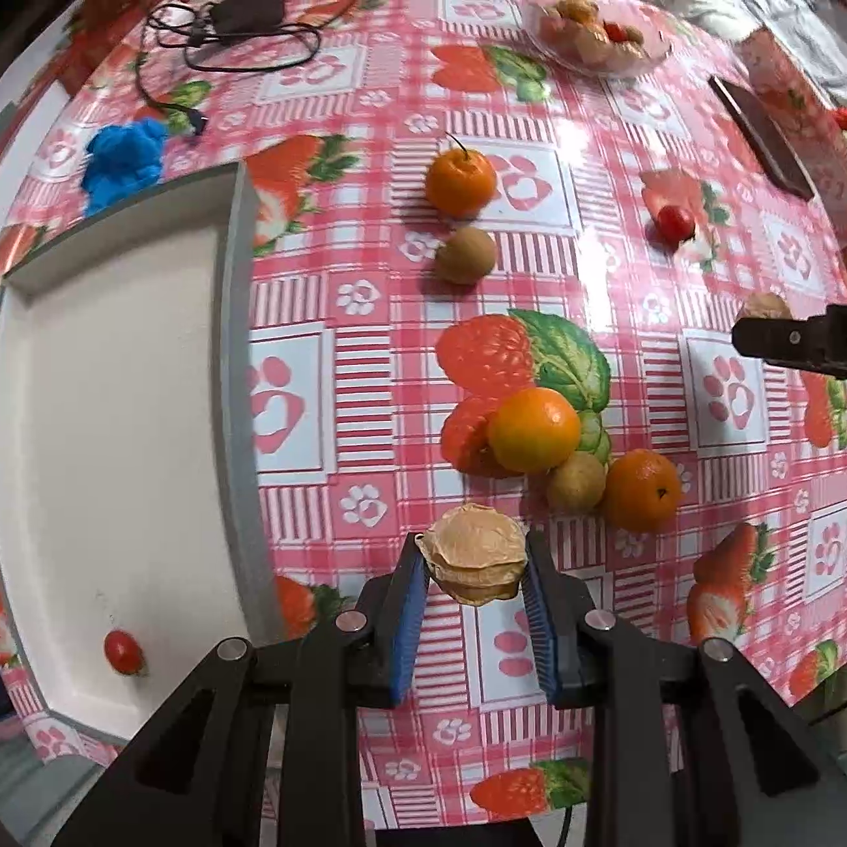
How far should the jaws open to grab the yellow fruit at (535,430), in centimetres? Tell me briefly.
About 3.6 cm across.
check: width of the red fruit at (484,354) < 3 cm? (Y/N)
N.
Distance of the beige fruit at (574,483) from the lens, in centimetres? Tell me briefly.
The camera is 16.1 cm from the beige fruit at (574,483).
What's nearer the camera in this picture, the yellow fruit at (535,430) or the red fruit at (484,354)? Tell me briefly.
The yellow fruit sits closer.
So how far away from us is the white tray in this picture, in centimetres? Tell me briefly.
The depth is 14.8 cm.
